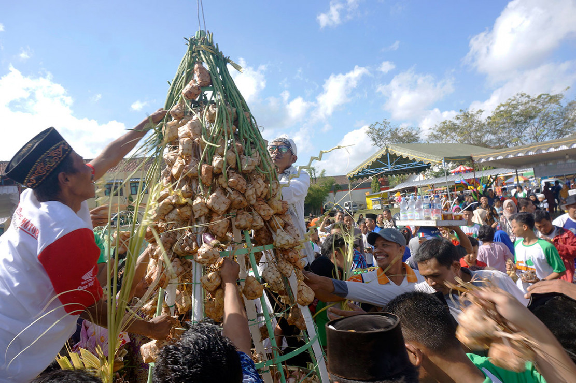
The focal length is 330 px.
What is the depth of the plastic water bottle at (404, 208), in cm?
484.2
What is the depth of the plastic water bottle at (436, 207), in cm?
387.9
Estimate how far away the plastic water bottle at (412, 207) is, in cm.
453.1
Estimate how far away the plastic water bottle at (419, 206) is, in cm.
425.0
